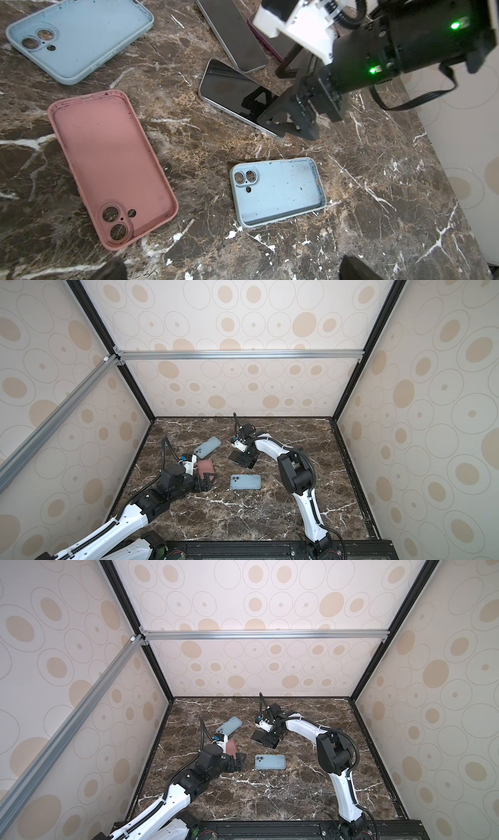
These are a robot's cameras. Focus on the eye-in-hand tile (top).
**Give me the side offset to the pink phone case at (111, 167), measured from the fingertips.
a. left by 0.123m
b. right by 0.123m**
a

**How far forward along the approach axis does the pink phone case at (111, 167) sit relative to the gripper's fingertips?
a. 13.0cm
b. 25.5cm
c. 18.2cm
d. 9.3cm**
a

